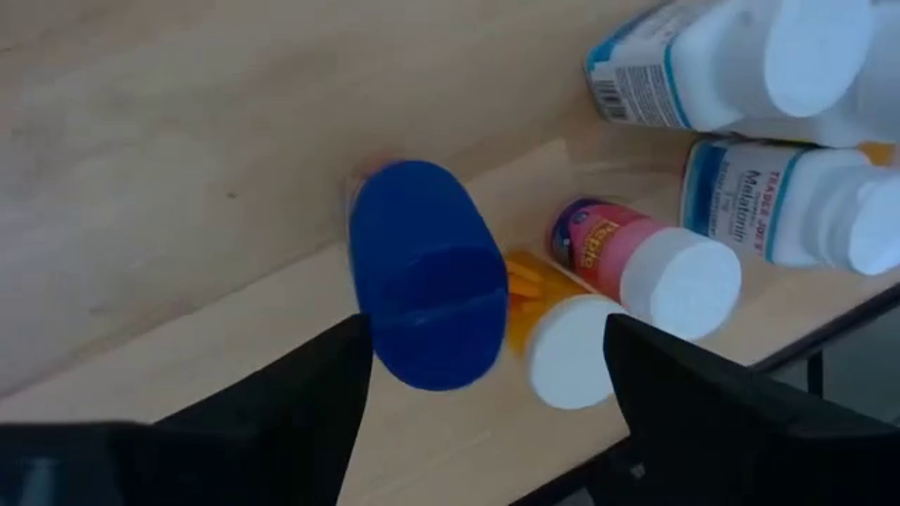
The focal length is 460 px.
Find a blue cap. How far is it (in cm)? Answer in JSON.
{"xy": [426, 259], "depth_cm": 10.6}
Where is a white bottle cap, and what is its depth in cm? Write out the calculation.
Location: (795, 48)
Edge pixels: (722, 58), (865, 58)
Span in the image = 865 - 722 = 143 px
Real span ≈ 4.2 cm
Depth = focal length × real span / span in the image = 460 × 4.2 / 143 = 13.5 cm
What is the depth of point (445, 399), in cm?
24.1
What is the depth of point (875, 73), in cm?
14.2
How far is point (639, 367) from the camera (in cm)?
9.0
